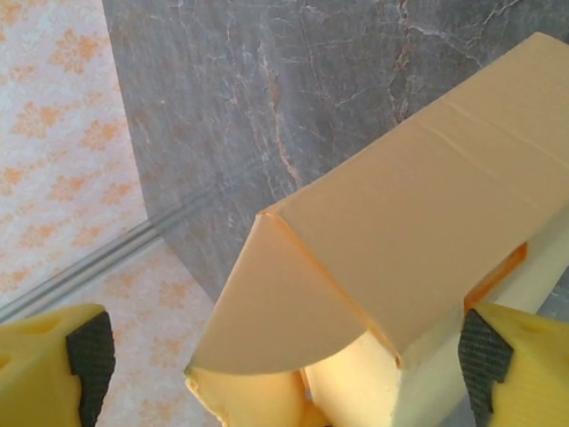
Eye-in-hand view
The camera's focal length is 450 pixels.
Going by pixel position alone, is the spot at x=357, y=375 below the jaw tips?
yes
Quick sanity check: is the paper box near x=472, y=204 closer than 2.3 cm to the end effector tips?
no
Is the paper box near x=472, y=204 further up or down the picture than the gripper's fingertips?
up
